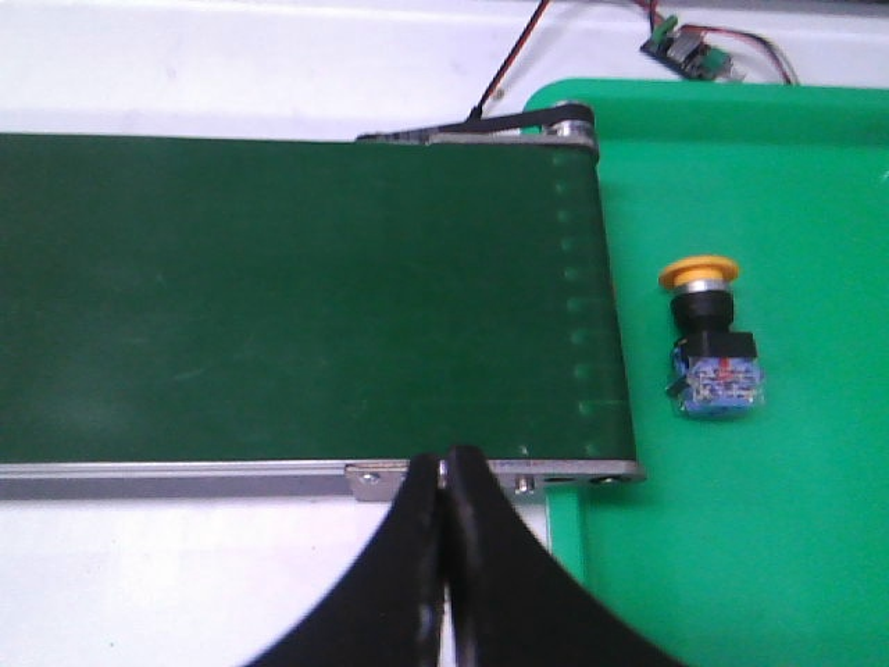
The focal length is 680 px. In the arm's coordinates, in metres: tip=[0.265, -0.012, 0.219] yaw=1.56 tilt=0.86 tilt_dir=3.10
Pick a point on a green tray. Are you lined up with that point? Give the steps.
Green tray: at (745, 556)
Spot straight below the gripper: (445, 621)
Gap right in the image ≈ 0.136 m
Gap up in the image ≈ 0.025 m
Image right, in the arm's axes = (cos(yaw), sin(yaw)) = (cos(1.56), sin(1.56)) = (0.011, 1.000)
Image up, in the arm's axes = (-sin(yaw), cos(yaw)) = (-1.000, 0.011)
Move = gap right × image right + gap up × image up = 0.136 × (0.011, 1.000) + 0.025 × (-1.000, 0.011) = (-0.024, 0.136) m
Target = tip + move = (0.265, -0.012) + (-0.024, 0.136) = (0.241, 0.124) m
Length of the move = √((-0.024)² + 0.136²) = 0.138 m
Lined up (within 0.02 m)? 0.138 ≥ 0.02, so no
